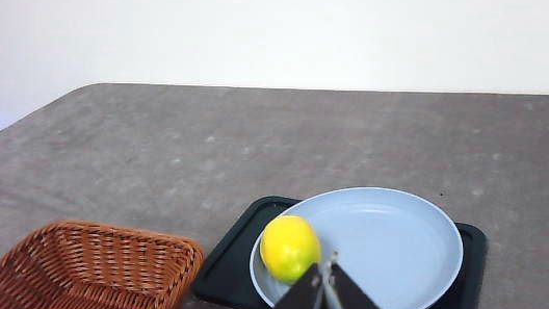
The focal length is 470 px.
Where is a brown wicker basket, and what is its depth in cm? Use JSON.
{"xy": [77, 291], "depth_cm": 46.8}
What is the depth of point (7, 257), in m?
0.434
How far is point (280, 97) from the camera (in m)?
0.842
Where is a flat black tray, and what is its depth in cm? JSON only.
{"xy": [228, 259], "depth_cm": 49.2}
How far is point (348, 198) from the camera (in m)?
0.519
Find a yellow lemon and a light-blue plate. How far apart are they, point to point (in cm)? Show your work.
Yellow lemon: pixel (289, 247), depth ≈ 41.7 cm
Light-blue plate: pixel (399, 249), depth ≈ 46.2 cm
Gap in the image plane ≈ 10.6 cm
Depth gap = 46.2 − 41.7 = 4.5 cm
Distance = √(gap in the image plane² + depth gap²) = √(10.6² + 4.5²) = 11.5 cm
